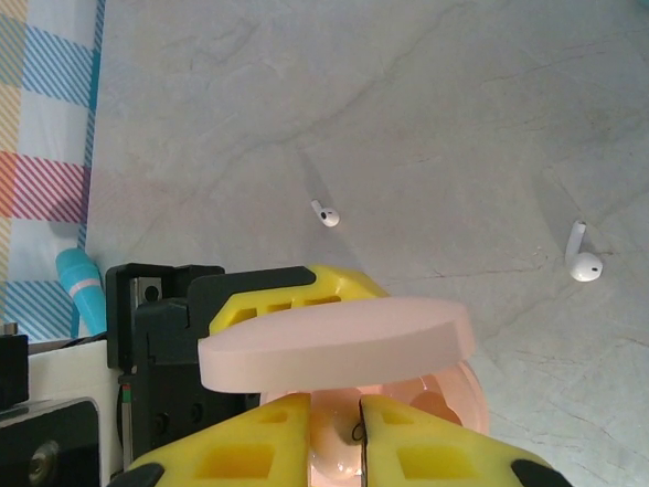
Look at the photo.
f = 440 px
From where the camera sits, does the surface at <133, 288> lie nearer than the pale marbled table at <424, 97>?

Yes

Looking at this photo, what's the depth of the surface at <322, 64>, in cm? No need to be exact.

36 cm, roughly.

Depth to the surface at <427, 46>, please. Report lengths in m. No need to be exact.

About 0.30 m.

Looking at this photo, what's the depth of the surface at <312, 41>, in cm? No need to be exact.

Looks like 37 cm.

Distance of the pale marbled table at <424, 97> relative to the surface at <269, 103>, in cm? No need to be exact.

Straight line: 15 cm.

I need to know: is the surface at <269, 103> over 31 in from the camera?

No

